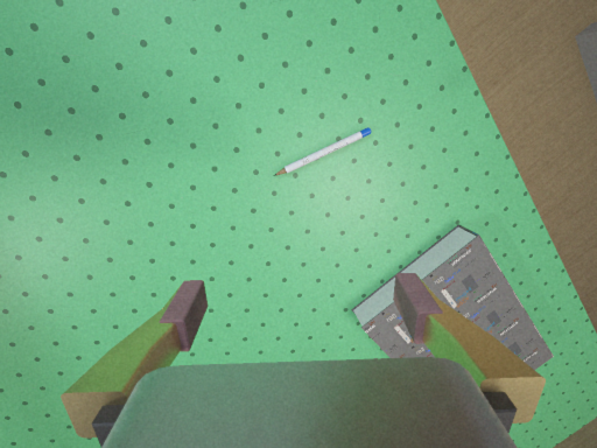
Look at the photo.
d(the pen @ [324, 151], the book @ [463, 289]) = 8.7 inches.
farther of the pen @ [324, 151] and the book @ [463, 289] = The book.
camera depth of pixel [223, 347] = 14.3 inches.
Euclidean distance pixel [328, 155] to pixel [447, 254] = 6.8 inches.
distance camera to pixel [328, 155] = 12.3 inches.
distance from camera to pixel [557, 363] = 18.7 inches.
greater camera distance (pixel [584, 151], pixel [292, 306]) = Pixel [584, 151].
pixel [447, 254] camera distance = 13.5 inches.
